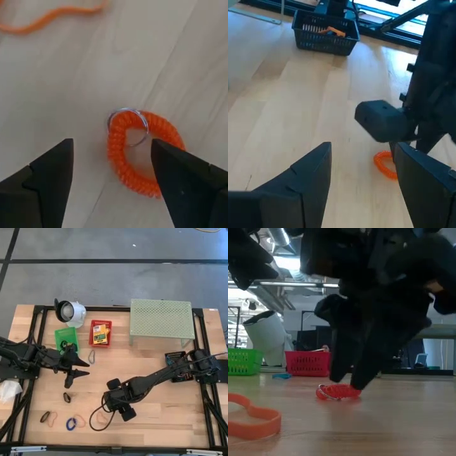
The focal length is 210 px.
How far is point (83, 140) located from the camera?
0.122 m

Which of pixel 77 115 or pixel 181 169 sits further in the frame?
pixel 77 115

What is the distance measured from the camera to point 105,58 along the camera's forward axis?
123mm

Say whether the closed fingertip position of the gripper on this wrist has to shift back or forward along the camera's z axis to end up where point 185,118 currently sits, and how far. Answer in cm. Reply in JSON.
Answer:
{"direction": "forward", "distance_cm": 2.0}

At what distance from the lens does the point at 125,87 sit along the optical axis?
0.125m

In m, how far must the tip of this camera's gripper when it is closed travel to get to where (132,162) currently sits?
0.021

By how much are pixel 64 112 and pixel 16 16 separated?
65 millimetres

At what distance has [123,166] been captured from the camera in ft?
0.391

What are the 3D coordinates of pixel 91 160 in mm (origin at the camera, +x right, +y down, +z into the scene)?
(-14, 28, 123)

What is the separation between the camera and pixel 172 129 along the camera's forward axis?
124 mm

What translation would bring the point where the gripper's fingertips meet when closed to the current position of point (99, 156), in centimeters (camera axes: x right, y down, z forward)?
(-1.0, 0.7, 1.3)

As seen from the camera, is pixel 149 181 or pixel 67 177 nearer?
pixel 67 177

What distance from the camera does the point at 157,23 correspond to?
0.127 metres

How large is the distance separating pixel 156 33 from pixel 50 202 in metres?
0.109

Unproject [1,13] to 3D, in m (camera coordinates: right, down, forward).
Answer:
(-0.067, -0.060, 0.116)

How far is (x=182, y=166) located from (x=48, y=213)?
51 millimetres

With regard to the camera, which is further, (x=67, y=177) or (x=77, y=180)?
(x=77, y=180)

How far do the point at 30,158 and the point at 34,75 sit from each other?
4.9 cm

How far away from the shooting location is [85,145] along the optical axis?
0.122 meters

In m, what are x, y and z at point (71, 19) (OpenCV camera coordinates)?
(-0.025, -0.057, 0.121)

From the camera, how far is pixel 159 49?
127 mm

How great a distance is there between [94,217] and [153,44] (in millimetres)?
110

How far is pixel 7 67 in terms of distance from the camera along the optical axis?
116 millimetres

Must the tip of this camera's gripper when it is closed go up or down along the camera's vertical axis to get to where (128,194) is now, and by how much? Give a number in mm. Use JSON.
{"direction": "down", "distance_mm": 31}
